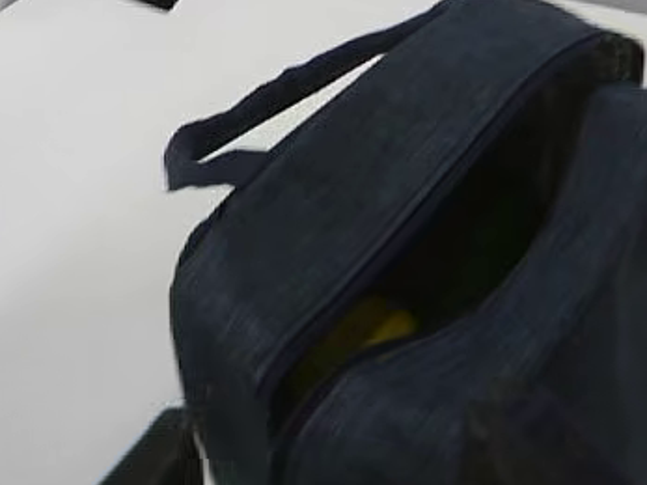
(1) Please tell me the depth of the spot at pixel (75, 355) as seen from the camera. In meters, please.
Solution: 0.523 m
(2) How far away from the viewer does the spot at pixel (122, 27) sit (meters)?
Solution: 0.795 m
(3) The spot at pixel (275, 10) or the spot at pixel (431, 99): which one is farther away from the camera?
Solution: The spot at pixel (275, 10)
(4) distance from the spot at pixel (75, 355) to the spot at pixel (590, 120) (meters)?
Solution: 0.333 m
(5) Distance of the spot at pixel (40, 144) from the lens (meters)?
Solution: 0.691 m
